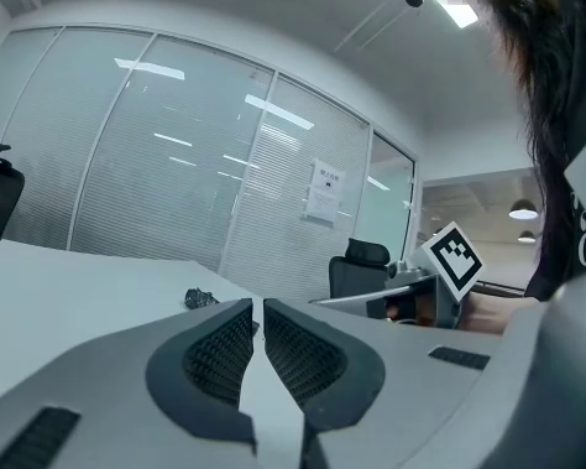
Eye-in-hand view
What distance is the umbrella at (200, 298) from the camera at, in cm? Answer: I'd say 53 cm.
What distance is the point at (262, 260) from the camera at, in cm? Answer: I'd say 133 cm.
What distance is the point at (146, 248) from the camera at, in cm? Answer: I'd say 96 cm.
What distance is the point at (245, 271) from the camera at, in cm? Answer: I'd say 128 cm.
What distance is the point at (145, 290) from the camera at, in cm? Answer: I'd say 50 cm.
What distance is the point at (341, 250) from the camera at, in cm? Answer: I'd say 167 cm.
